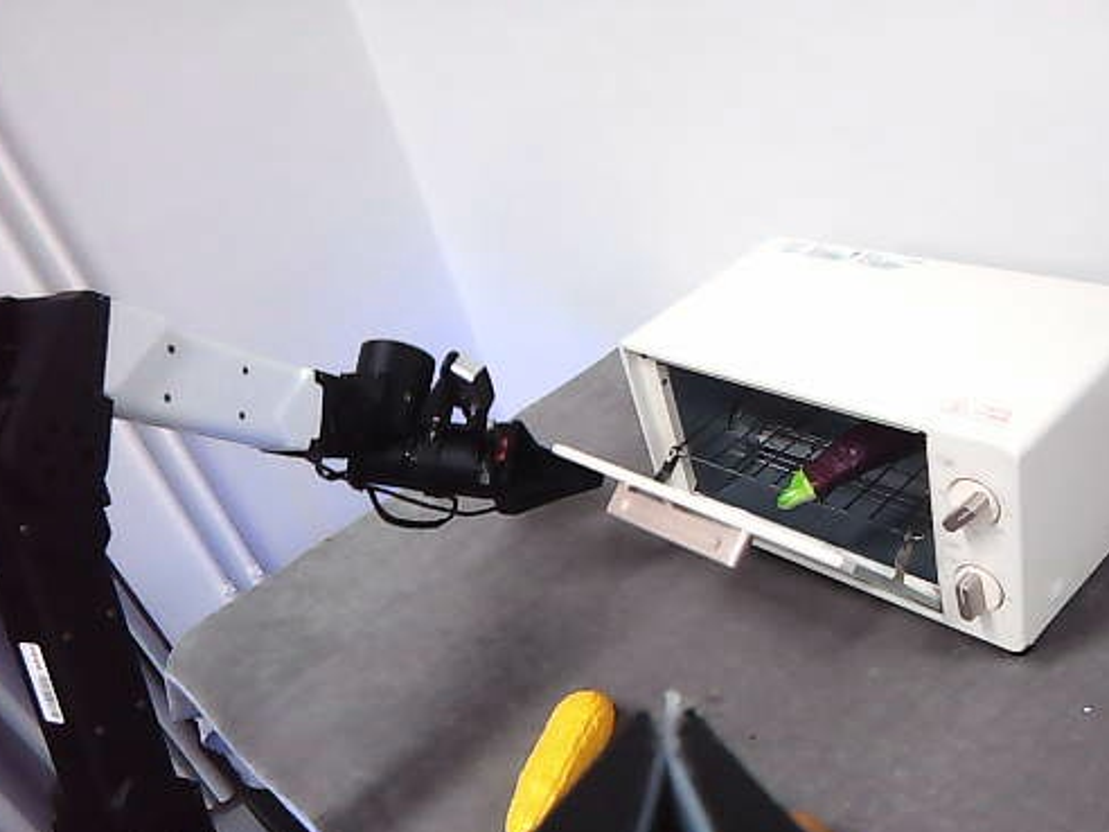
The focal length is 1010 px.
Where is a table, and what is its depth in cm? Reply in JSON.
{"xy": [1103, 745], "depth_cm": 67.4}
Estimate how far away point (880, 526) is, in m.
0.74
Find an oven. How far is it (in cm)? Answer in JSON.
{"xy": [990, 361], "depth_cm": 68.3}
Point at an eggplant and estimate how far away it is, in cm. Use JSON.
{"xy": [832, 470], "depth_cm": 73.9}
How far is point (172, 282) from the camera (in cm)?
144.1
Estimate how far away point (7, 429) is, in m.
0.52
